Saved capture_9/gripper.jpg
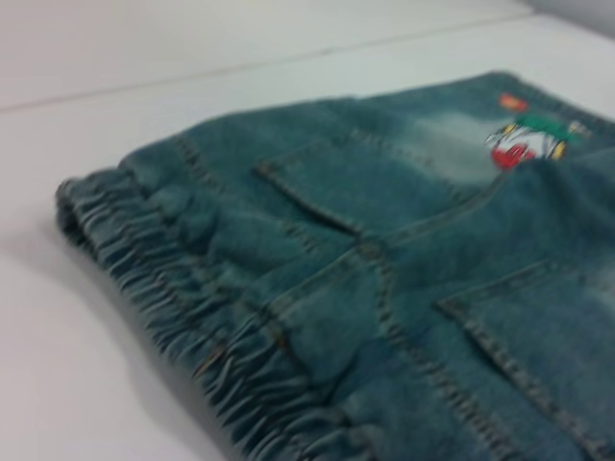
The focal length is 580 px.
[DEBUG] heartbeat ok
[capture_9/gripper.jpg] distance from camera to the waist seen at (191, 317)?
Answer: Roughly 0.267 metres
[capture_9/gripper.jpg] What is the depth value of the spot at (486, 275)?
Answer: Roughly 0.347 metres
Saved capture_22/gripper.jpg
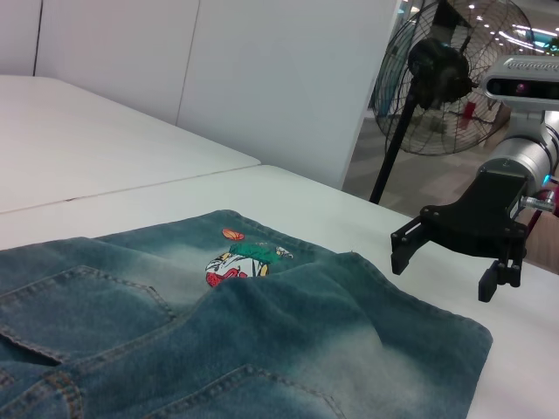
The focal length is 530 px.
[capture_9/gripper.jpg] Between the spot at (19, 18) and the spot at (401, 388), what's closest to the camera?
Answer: The spot at (401, 388)
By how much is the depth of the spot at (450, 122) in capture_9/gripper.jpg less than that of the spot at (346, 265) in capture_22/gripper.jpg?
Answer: 0.078 metres
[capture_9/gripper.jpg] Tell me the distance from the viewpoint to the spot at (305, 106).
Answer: Roughly 0.452 metres
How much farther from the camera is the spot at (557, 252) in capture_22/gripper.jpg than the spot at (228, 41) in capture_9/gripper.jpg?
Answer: 2.298 metres
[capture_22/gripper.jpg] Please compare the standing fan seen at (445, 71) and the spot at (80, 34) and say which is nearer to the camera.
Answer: The spot at (80, 34)
